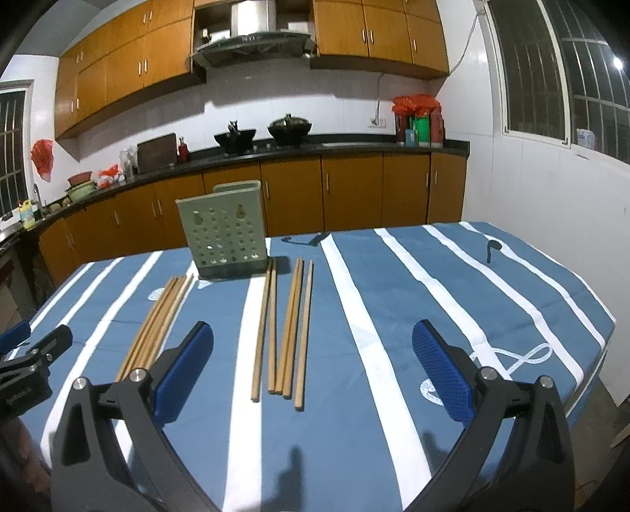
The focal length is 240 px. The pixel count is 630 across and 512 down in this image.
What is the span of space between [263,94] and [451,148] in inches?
64.55

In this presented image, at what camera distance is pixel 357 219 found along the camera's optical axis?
5.433 ft

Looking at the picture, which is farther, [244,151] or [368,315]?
[244,151]

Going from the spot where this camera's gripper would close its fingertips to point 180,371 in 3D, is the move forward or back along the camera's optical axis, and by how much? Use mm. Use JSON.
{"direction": "back", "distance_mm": 56}

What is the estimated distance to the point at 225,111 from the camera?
1664 millimetres

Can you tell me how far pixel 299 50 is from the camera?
1.389 m

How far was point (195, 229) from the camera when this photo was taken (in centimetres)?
34.9

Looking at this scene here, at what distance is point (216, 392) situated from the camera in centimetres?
20.0

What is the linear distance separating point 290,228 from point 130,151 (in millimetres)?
1662

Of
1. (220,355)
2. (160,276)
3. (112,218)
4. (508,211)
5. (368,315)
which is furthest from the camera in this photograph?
(112,218)

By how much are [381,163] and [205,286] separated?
1450 mm

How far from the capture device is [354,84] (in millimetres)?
1687

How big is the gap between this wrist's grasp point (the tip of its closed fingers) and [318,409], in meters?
0.115

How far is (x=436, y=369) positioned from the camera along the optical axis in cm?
8.2

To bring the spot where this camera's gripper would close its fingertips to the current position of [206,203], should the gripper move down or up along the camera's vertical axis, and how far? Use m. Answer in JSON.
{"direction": "up", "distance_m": 0.116}

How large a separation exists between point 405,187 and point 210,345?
1.723 metres

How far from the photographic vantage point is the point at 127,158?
1.559 metres

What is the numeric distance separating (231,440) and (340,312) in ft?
0.665

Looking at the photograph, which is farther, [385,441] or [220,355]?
[220,355]

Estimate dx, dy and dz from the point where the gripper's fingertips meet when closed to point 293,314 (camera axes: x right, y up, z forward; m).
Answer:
(-0.027, -0.037, 0.173)

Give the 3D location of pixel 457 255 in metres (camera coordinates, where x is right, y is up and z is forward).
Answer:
(0.289, 0.002, 0.425)

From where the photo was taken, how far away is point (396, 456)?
136mm

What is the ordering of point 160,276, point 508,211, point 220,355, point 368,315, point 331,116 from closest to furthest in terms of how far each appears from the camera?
1. point 220,355
2. point 368,315
3. point 160,276
4. point 508,211
5. point 331,116

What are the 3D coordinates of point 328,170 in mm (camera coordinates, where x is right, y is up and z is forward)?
(100, 551, 1475)

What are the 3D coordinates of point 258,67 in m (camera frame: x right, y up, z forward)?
(-0.462, 1.582, 1.527)

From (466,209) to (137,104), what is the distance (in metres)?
3.021

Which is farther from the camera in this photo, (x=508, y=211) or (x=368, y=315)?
(x=508, y=211)
